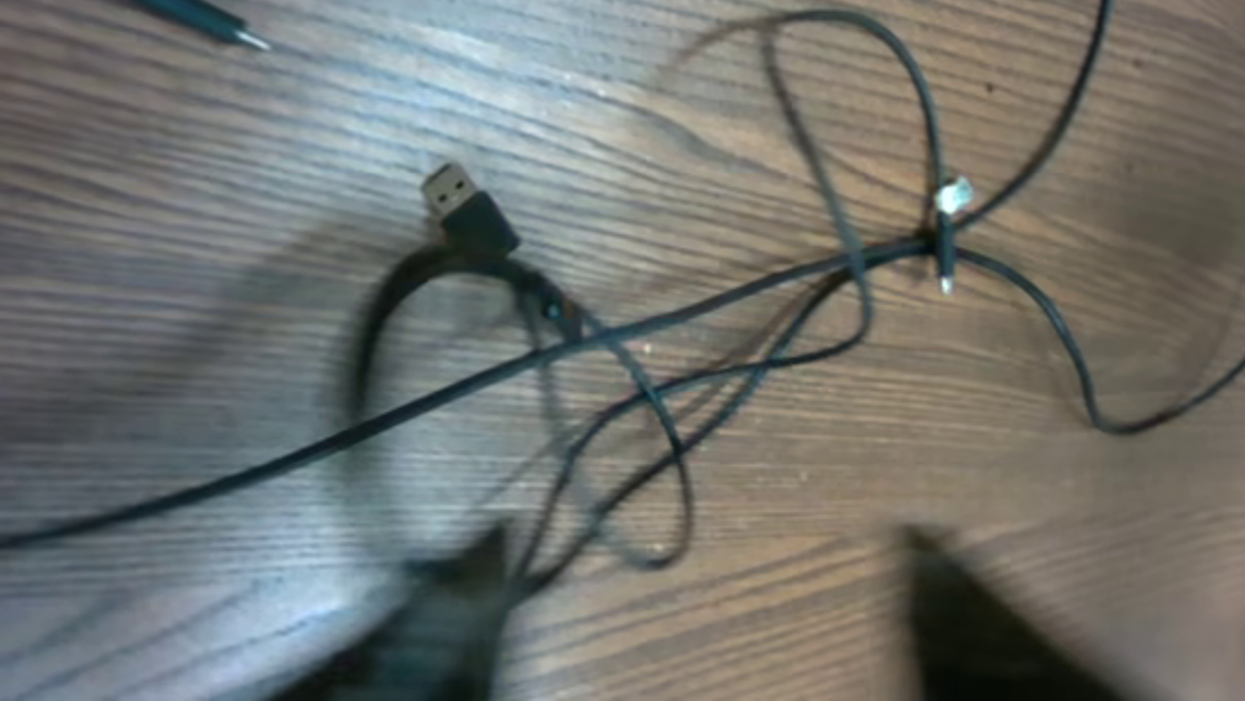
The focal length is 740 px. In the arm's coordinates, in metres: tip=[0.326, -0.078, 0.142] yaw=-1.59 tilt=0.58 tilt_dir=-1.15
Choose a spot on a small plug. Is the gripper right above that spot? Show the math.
Small plug: pixel (483, 237)
Spot straight below the gripper: (461, 306)
Offset right in the image ≈ 0.008 m
Offset up in the image ≈ 0.020 m
Image right, in the arm's axes = (cos(yaw), sin(yaw)) = (cos(-1.59), sin(-1.59)) = (-0.019, -1.000)
Image up, in the arm's axes = (-sin(yaw), cos(yaw)) = (1.000, -0.019)
Move = offset right × image right + offset up × image up = 0.008 × (-0.019, -1.000) + 0.020 × (1.000, -0.019) = (0.020, -0.008) m
Goal = tip + move = (0.326, -0.078) + (0.020, -0.008) = (0.346, -0.086) m
Length of the move = √(0.020² + (-0.008)²) = 0.022 m
Lined up (within 0.02 m)? 0.022 ≥ 0.02, so no
